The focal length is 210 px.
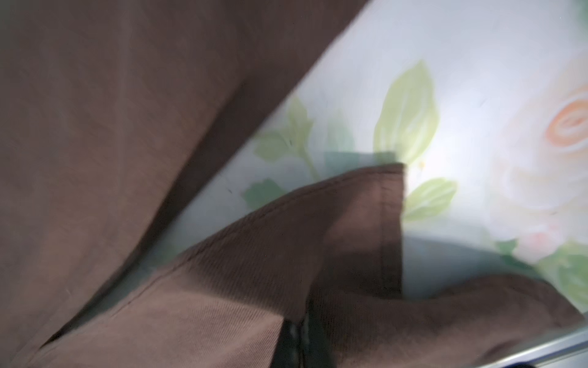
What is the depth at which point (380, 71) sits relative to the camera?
106mm

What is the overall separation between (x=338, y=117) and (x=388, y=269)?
0.329 feet

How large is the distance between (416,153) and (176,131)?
142mm

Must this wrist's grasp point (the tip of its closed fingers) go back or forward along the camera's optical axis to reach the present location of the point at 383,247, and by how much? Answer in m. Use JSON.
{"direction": "forward", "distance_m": 0.043}

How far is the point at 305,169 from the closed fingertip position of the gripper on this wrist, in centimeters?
7.0

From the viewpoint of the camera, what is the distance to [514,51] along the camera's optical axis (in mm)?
97

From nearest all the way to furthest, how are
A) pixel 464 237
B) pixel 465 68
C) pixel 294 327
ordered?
pixel 294 327 → pixel 465 68 → pixel 464 237

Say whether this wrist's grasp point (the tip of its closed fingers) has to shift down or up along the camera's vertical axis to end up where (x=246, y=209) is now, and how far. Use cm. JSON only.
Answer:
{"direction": "up", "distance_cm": 3.7}

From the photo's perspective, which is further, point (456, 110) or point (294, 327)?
point (456, 110)

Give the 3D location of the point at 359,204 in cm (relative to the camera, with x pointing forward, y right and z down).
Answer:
(12.8, 3.9, 0.9)

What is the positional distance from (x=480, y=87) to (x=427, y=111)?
2.5 centimetres

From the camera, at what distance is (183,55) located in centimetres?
11.0

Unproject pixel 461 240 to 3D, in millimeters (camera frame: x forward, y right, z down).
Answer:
(130, 104, 30)

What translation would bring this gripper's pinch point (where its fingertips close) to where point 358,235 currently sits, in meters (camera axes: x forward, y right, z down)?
(0.041, 0.041, -0.022)

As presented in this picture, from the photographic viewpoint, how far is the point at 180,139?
0.127 m

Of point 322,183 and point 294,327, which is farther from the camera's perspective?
point 322,183

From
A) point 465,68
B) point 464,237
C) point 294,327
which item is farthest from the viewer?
point 464,237

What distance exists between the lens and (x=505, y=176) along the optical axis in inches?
4.53

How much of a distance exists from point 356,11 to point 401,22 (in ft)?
0.072

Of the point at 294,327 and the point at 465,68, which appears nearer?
the point at 294,327

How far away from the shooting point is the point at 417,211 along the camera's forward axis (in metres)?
0.128

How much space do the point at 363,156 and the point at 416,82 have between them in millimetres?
43

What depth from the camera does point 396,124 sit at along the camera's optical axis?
11.3 centimetres

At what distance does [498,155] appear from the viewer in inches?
4.42

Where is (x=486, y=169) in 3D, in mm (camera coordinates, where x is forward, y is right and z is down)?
(115, 106, -10)

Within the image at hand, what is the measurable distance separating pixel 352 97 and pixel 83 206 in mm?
194

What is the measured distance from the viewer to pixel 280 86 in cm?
11.4
